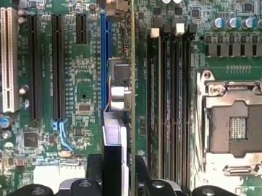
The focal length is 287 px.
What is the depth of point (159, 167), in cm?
24.9
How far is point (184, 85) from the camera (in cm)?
24.6
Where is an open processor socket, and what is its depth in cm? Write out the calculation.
Position in the image: (240, 124)
Endpoints: (235, 82), (236, 187)
Size in the image = √((236 - 235)² + (187 - 82)²) = 105 px
True size ≈ 9.4 cm
Depth = focal length · true size / size in the image = 287 · 9.4 / 105 = 25.7 cm
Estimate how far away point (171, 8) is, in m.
0.243
